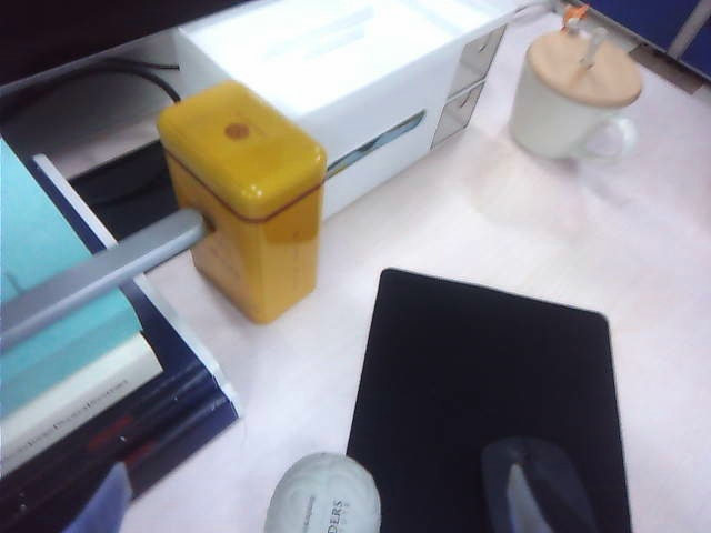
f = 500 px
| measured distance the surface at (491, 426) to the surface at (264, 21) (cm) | 32 |
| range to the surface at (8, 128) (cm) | 37 |
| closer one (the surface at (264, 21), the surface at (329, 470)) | surface at (329, 470) |
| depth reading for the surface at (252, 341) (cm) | 35 |
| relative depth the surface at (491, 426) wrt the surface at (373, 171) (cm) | -8 |
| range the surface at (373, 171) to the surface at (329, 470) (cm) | 24 |
